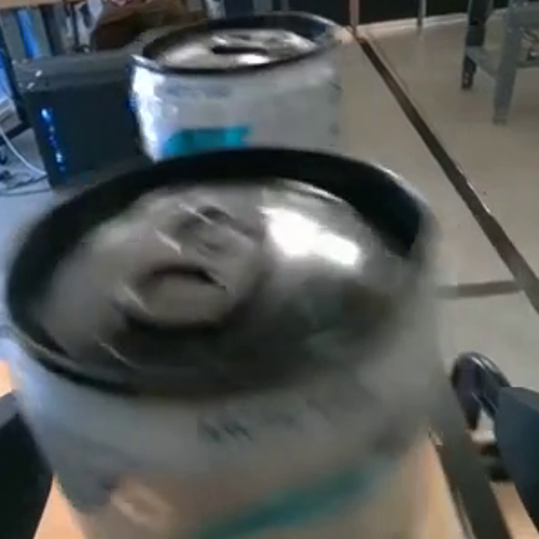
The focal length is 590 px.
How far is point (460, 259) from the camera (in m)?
2.11
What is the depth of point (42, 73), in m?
2.68
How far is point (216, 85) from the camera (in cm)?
14.2
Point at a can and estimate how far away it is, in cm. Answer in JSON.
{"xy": [236, 75], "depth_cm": 14.1}
